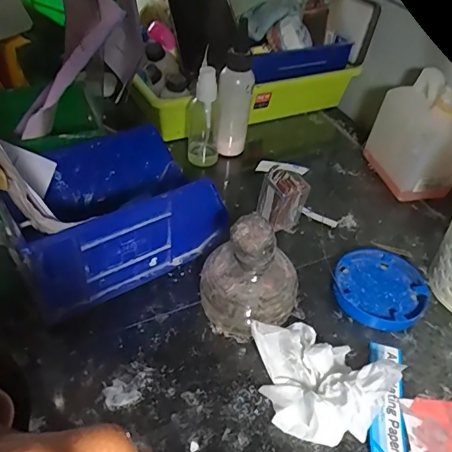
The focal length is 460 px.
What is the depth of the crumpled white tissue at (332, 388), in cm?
32.9
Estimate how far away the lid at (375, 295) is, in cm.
40.7
